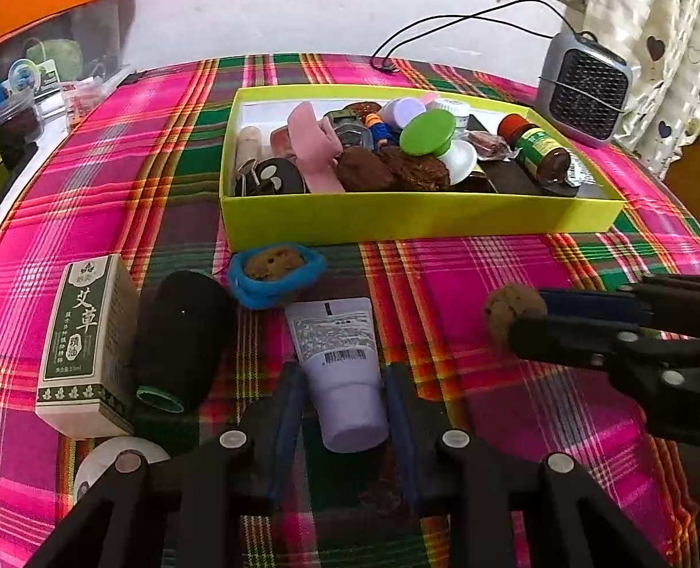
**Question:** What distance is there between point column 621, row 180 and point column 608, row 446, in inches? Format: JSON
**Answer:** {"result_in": 13}

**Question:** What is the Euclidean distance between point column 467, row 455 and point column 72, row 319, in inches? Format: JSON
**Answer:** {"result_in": 5}

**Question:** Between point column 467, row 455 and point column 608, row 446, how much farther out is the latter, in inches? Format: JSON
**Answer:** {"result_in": 2}

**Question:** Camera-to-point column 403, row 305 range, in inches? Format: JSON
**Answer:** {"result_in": 6}

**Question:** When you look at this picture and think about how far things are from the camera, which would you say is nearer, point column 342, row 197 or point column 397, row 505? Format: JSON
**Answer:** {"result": "point column 397, row 505"}

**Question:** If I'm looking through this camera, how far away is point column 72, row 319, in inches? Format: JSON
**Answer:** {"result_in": 4}

